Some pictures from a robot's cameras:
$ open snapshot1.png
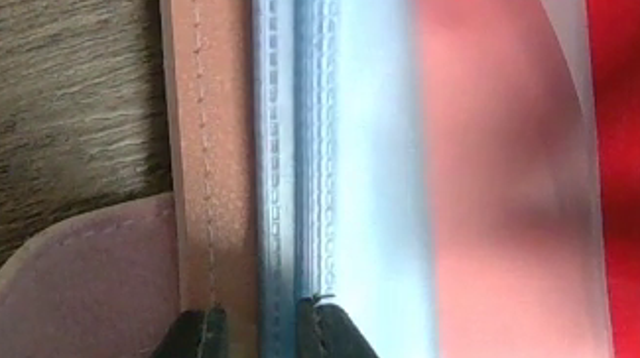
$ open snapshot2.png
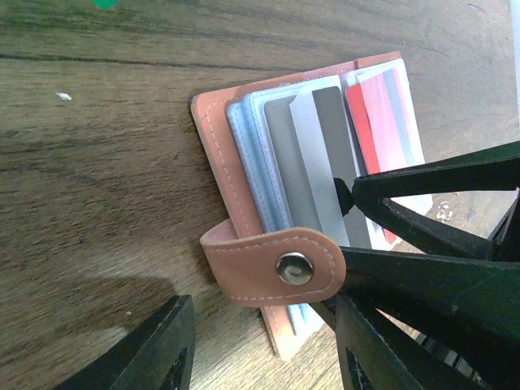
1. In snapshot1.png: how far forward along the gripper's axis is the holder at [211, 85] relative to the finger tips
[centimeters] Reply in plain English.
1 centimeter more.
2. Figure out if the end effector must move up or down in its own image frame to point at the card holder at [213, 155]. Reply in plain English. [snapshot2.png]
Up, in the image.
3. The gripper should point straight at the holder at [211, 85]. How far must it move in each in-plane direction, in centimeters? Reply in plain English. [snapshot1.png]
Move 1 centimeter to the left and 3 centimeters up.
